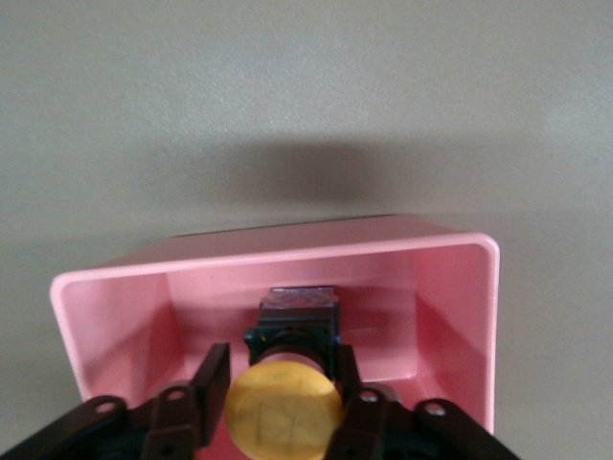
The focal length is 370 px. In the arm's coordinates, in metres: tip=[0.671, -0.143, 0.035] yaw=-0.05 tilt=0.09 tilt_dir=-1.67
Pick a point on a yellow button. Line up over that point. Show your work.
Yellow button: pixel (284, 407)
Going straight down, the gripper lands at: (284, 366)
Gap right in the picture ~ 0.002 m
Gap up in the picture ~ 0.013 m (measured parallel to the ground, though from here the point appears below the landing spot)
Picture right, in the arm's axes = (cos(yaw), sin(yaw)) = (cos(-0.05), sin(-0.05)) = (0.999, -0.050)
Picture up, in the arm's axes = (-sin(yaw), cos(yaw)) = (0.050, 0.999)
Move = gap right * picture right + gap up * picture up = 0.002 * (0.999, -0.050) + 0.013 * (0.050, 0.999) = (0.003, 0.013) m
Goal = tip + move = (0.671, -0.143) + (0.003, 0.013) = (0.674, -0.130) m
Length of the move = sqrt(0.003**2 + 0.013**2) = 0.013 m
Lined up already (within 0.02 m)? 0.013 < 0.02, so yes
